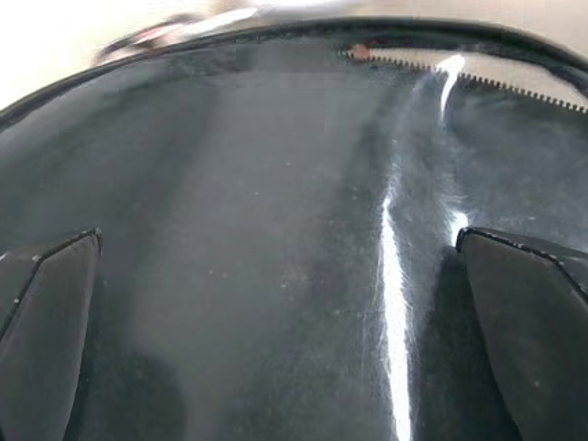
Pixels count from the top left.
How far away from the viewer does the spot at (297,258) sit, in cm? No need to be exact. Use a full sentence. Measured from the camera, the spot at (297,258) is 11 centimetres away.
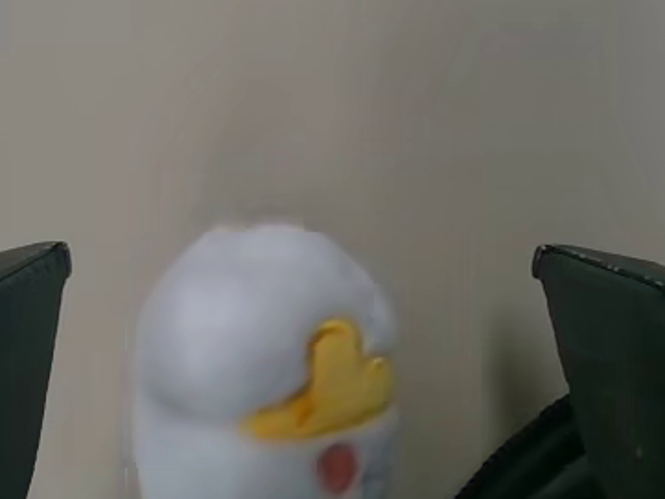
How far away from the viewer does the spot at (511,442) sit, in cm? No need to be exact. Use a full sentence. Measured from the camera, the spot at (511,442) is 11 centimetres away.
